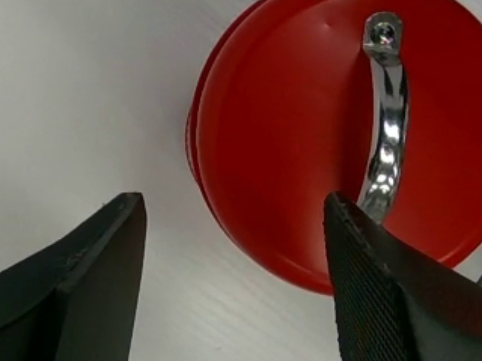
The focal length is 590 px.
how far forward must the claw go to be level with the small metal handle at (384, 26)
57 mm
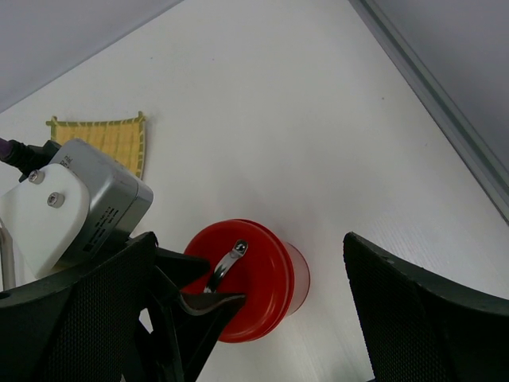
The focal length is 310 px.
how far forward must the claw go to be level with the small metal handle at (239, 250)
55 mm
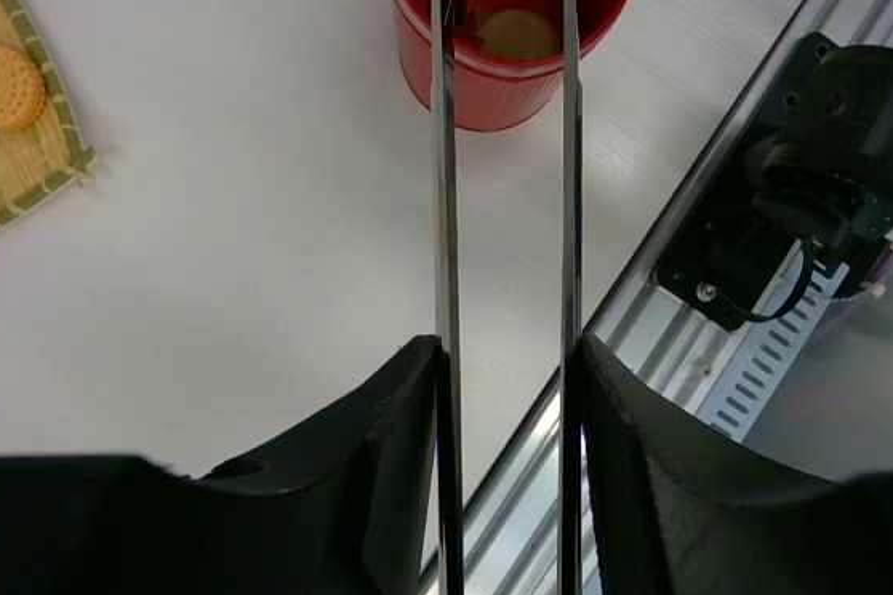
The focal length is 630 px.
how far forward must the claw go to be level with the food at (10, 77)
223 mm
